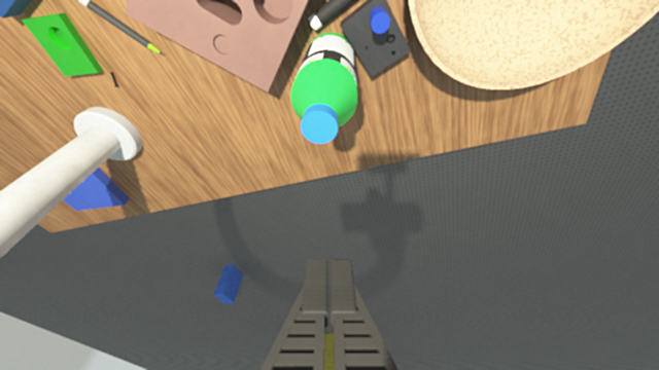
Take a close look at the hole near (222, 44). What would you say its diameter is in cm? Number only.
2
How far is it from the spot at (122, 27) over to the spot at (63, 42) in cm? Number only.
10
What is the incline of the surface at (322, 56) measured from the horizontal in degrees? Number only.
90
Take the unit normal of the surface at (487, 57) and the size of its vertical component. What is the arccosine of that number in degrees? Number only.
44
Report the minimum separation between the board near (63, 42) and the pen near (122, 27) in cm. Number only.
3
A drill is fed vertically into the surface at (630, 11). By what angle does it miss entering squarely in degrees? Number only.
70
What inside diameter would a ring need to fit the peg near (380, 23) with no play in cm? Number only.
2
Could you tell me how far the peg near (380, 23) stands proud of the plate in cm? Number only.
3
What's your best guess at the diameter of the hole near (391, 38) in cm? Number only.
1
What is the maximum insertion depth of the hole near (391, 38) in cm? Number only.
1
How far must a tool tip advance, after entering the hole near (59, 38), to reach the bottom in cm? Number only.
1
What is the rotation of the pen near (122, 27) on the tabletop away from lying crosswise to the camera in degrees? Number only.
40
